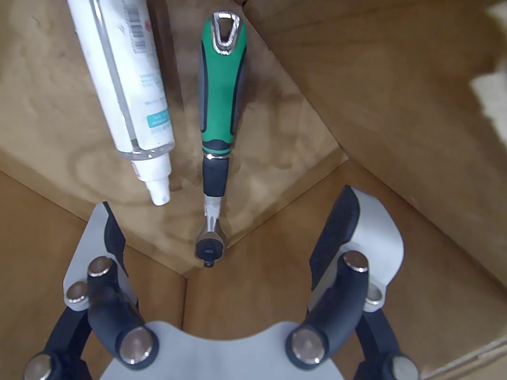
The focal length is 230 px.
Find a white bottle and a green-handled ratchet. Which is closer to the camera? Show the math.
White bottle: pixel (110, 14), depth ≈ 11.0 cm
Green-handled ratchet: pixel (224, 35), depth ≈ 13.1 cm
Depths: 11.0 < 13.1
Answer: white bottle
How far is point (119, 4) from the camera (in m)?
0.110
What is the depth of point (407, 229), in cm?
14.0
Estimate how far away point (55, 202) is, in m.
0.201
